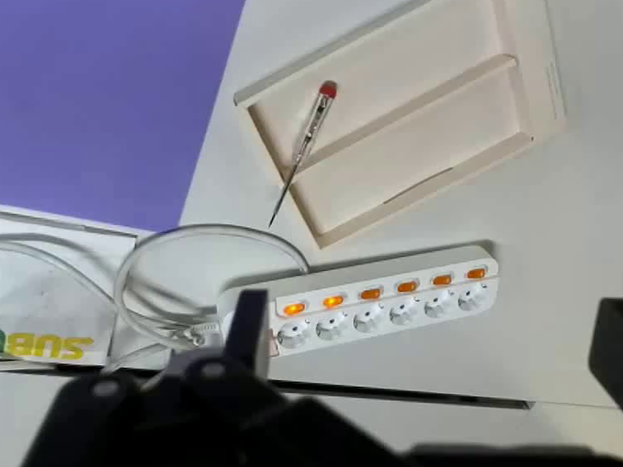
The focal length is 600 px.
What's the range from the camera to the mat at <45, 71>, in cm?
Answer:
Somewhere near 48.7 cm.
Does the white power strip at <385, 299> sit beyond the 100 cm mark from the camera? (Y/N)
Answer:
N
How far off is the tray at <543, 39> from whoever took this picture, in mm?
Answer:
559 mm from the camera.
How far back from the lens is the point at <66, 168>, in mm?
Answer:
It's 531 mm away.
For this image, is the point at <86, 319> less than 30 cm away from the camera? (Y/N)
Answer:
N
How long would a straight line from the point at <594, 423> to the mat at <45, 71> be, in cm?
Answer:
Around 92.8 cm.
